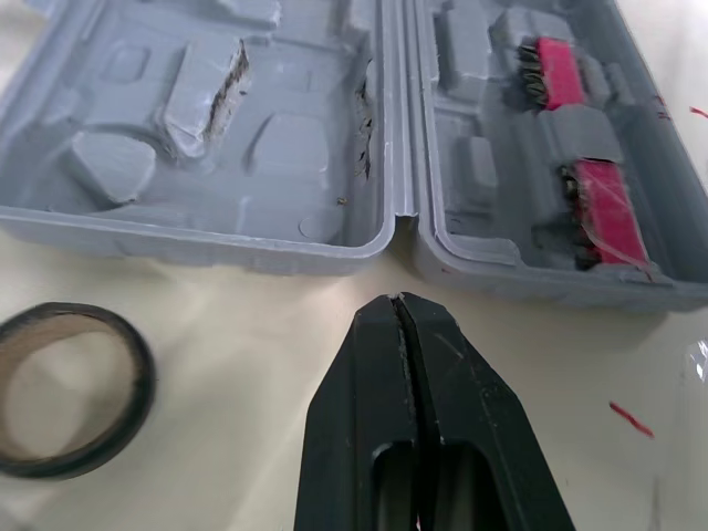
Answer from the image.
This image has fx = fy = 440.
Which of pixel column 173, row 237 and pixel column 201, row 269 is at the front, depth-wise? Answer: Pixel column 173, row 237.
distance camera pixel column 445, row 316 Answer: About 3 inches.
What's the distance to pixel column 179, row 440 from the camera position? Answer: About 5 inches.
